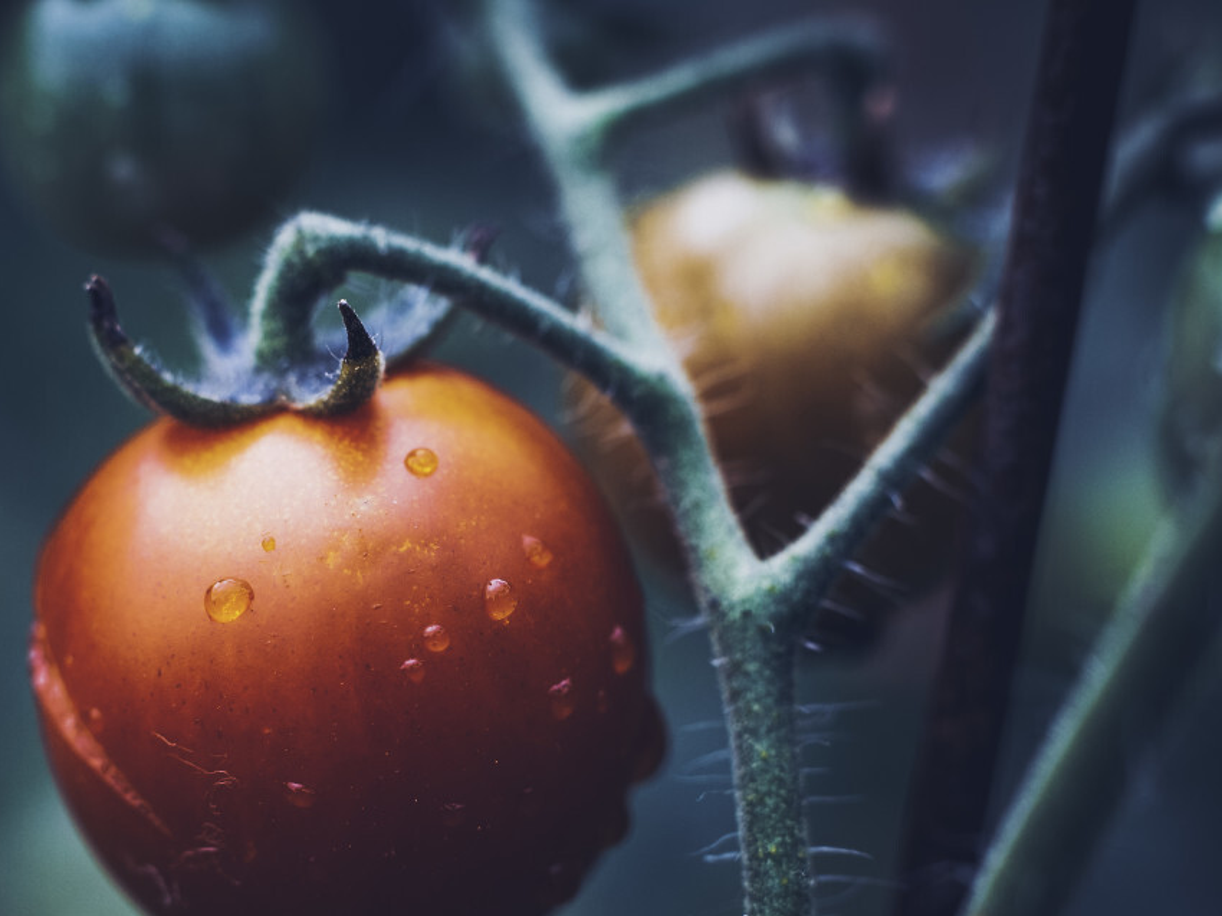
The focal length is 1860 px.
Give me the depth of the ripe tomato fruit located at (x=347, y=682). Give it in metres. 0.092 m
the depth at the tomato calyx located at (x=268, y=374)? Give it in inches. 3.9 in
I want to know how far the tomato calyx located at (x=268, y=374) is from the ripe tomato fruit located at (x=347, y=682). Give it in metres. 0.018 m
